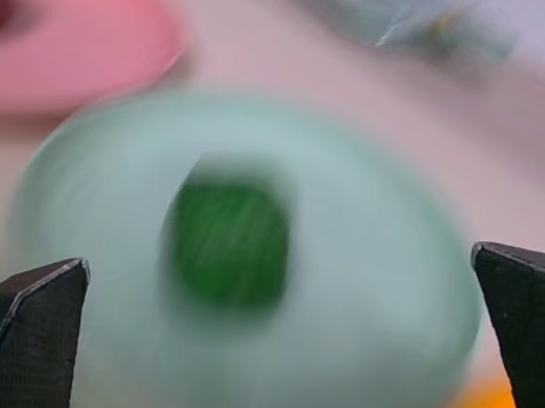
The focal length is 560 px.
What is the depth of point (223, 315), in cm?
21.4
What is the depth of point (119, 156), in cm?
26.4
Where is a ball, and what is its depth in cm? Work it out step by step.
Location: (229, 242)
Opposite edges: (228, 178), (228, 311)
Size in the image = 311 − 178 = 133 px
True size ≈ 5.2 cm
Distance = focal length × true size ÷ size in the image = 560 × 5.2 ÷ 133 = 21.9 cm
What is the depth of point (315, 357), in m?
0.208
